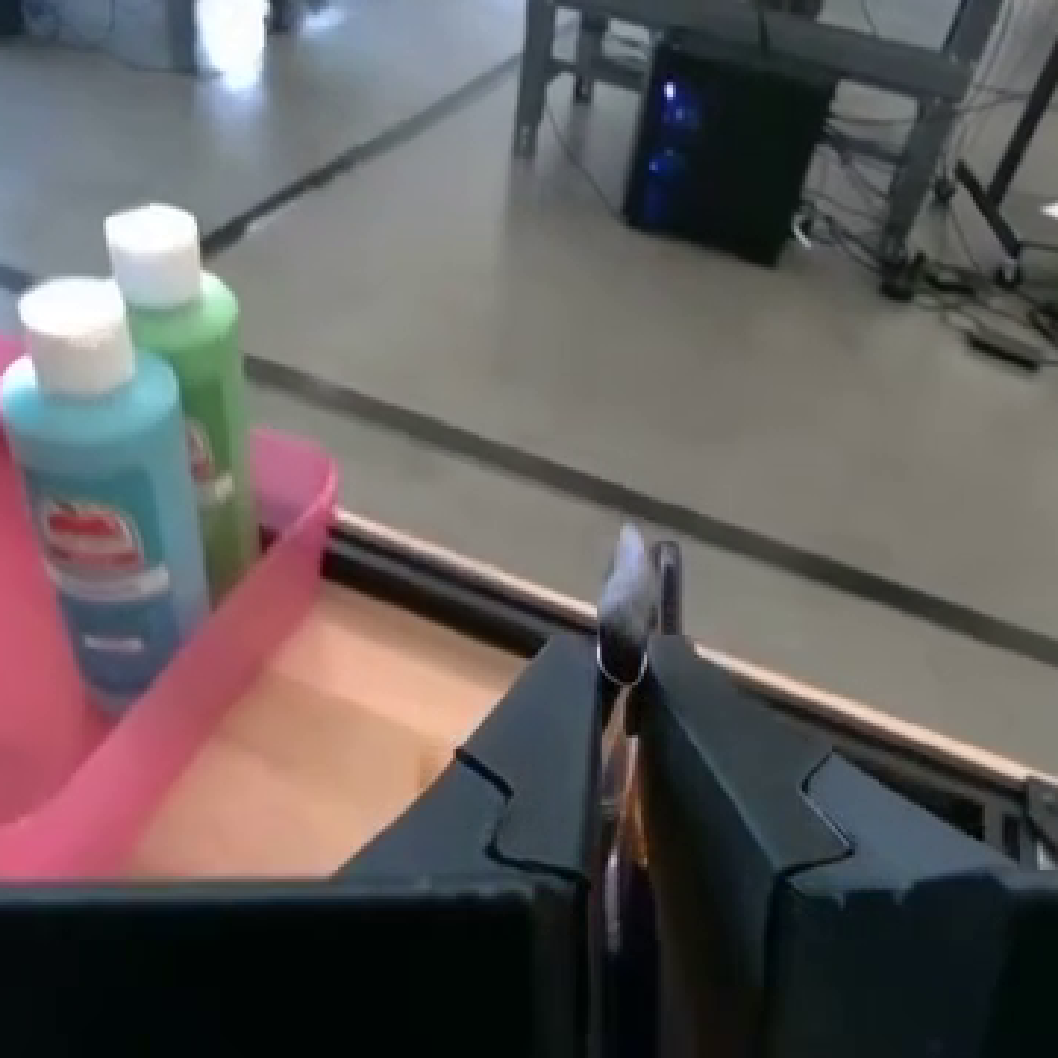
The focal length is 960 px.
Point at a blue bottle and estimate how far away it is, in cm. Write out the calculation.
Pixel: (95, 492)
Edges: (32, 513), (190, 465)
Size in pixels = sqrt((190 - 32)^2 + (513 - 465)^2) = 165 px
Real size: about 4.7 cm
Depth = focal length * real size / size in pixels = 960 * 4.7 / 165 = 27.3 cm
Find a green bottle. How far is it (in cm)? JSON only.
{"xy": [183, 374], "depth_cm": 31.1}
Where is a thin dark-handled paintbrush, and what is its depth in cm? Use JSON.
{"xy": [627, 589], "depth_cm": 10.1}
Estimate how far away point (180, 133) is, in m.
2.741
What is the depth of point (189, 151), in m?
2.672
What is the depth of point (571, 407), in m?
2.033
